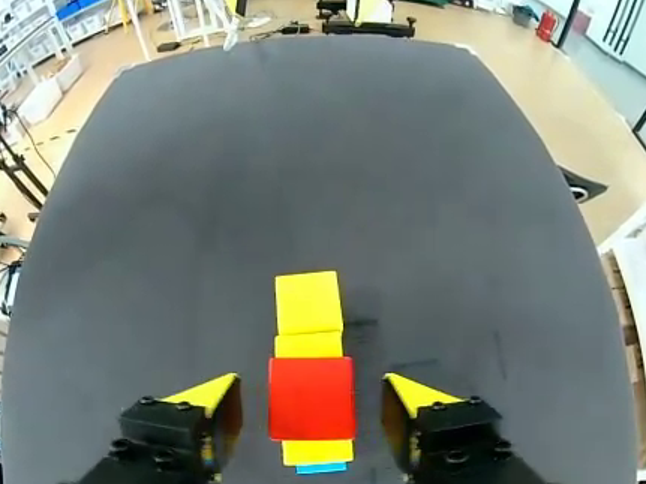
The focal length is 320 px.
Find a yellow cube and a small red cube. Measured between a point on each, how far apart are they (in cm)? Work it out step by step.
Yellow cube: at (308, 297), depth ≈ 14.9 cm
Small red cube: at (311, 388), depth ≈ 12.0 cm
Gap in the image plane ≈ 3.4 cm
Depth gap = 14.9 - 12.0 = 2.9 cm
Distance = √(gap in the image plane² + depth gap²) = √(3.4² + 2.9²) = 4.5 cm
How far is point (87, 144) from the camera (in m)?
0.335
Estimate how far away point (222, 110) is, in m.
0.349
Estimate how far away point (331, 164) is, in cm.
30.5
